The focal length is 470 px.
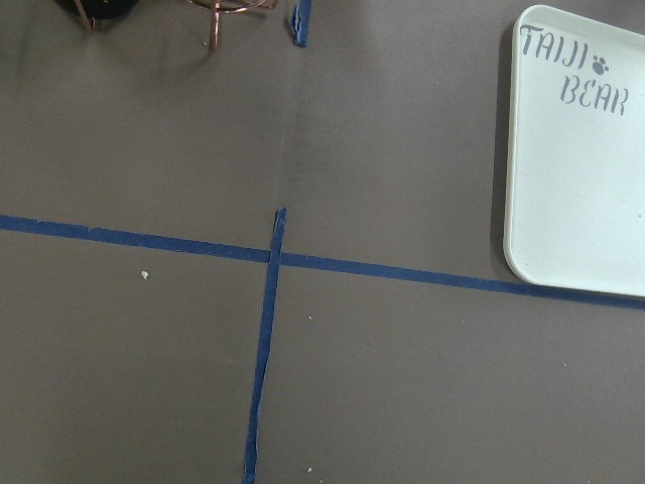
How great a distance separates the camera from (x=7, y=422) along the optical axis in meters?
0.309

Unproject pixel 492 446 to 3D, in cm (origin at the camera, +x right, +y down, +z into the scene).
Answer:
(14.5, 17.3, 40.2)

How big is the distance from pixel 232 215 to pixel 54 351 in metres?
0.154

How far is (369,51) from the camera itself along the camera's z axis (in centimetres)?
40.4

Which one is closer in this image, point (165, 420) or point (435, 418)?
point (165, 420)

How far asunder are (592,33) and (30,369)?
0.573 meters

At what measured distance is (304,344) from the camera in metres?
0.367

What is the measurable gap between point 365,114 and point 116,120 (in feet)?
0.642

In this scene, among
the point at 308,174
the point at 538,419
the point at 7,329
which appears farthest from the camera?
the point at 538,419

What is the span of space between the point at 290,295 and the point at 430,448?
0.173 metres

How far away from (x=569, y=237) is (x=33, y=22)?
1.564 feet

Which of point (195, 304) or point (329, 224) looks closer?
point (195, 304)

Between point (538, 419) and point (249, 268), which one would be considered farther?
point (538, 419)

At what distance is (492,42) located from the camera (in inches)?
17.25

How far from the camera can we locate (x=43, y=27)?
1.101ft

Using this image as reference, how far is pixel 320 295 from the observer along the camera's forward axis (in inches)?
14.70

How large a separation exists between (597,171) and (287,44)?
0.318 metres

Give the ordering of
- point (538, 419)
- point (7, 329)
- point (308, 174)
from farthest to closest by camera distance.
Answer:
1. point (538, 419)
2. point (308, 174)
3. point (7, 329)

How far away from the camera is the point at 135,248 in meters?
0.339

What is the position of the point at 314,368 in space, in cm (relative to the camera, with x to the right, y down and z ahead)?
(-0.6, 9.7, 36.7)

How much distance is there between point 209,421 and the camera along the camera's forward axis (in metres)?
0.343

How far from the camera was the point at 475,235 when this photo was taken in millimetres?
415

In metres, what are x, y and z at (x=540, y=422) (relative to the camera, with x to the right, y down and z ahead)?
(0.194, 0.159, 0.417)
